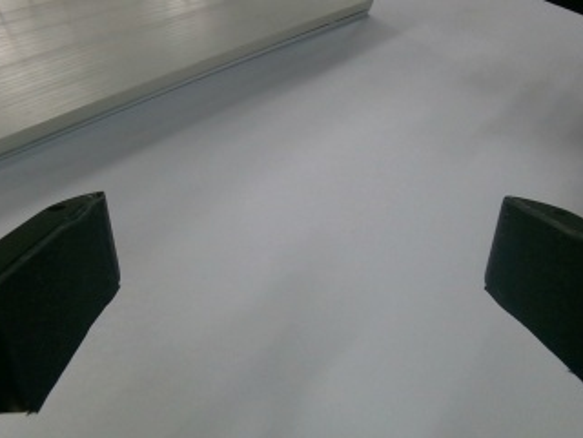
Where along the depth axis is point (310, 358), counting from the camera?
about 0.177 metres
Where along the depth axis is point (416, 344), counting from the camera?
about 0.189 metres
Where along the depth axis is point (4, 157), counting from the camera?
about 0.219 metres
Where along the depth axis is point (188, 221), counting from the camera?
about 0.214 metres
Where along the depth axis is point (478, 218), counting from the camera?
about 0.247 metres
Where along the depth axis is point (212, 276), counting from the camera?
about 0.195 metres
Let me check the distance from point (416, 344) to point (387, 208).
about 0.083 metres
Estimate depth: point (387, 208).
about 0.241 metres
